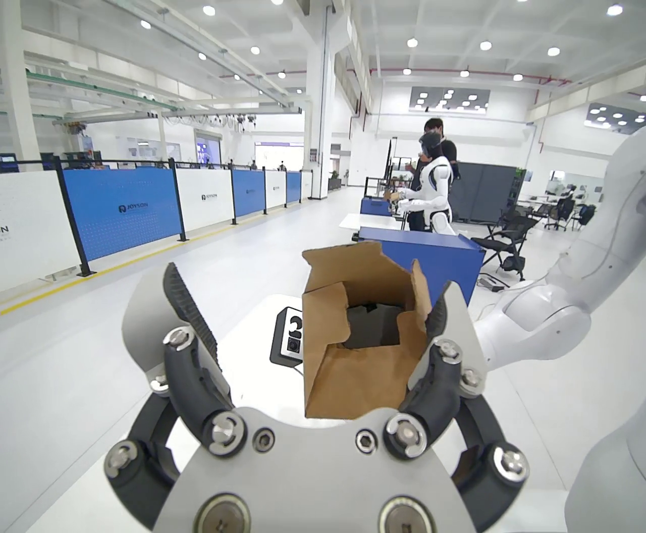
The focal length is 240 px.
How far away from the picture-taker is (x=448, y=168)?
2113 millimetres

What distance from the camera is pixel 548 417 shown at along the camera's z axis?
1.228 meters

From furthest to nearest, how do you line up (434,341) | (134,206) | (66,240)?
(134,206), (66,240), (434,341)

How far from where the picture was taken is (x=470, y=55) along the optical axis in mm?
4878

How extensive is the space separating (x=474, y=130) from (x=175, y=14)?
6.843m

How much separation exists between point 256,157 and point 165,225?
4.081m

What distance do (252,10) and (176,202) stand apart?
386.3 cm

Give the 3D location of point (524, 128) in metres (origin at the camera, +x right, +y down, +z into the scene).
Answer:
(5.288, -3.642, 5.656)

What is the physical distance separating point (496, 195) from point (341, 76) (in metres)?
4.790

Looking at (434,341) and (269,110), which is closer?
(434,341)

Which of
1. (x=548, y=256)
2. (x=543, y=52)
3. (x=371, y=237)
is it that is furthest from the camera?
(x=543, y=52)

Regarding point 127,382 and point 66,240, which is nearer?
point 127,382

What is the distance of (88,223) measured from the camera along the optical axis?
240.2 cm

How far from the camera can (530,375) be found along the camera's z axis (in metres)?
1.527

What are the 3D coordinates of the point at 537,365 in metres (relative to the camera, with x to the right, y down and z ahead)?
(1.586, 0.654, 1.617)

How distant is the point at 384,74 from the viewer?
20.633 ft

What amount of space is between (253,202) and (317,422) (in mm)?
5132

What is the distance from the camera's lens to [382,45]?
5.309 meters

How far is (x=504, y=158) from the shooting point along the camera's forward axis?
601.7 centimetres

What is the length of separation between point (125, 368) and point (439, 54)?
7779 mm

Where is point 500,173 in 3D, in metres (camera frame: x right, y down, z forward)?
(3.847, -2.048, 4.784)

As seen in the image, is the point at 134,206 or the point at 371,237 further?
the point at 134,206

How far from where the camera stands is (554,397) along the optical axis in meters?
1.358
